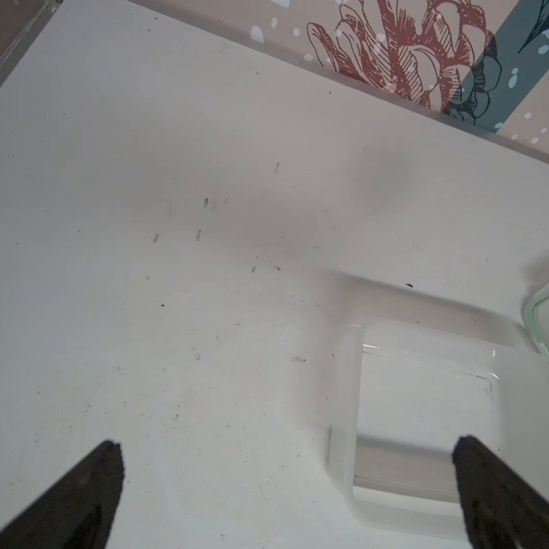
- From the wrist camera, does the translucent round-cornered plastic tub @ (428,387) show up left or right of the gripper?
= right
- From the fingertips, how far forward (along the gripper axis) is the translucent round-cornered plastic tub @ (428,387)? Give it in meters. Number only.
= 0.18
